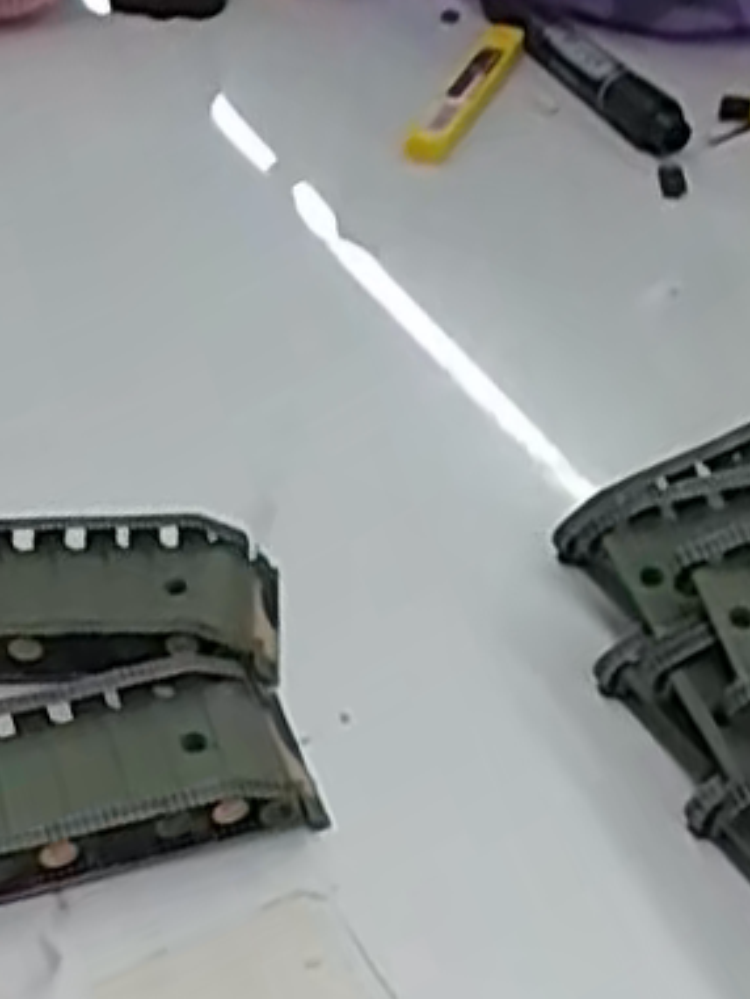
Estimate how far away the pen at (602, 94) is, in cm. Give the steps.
Edge pixels: (526, 25), (687, 147)
True size parallel to the image plane ≈ 7.8 cm
Size in the image = √((687 − 526)² + (147 − 25)²) = 202 px
Focal length ≈ 1580 px
Depth = focal length × true size / size in the image = 1580 × 7.8 / 202 = 61.0 cm
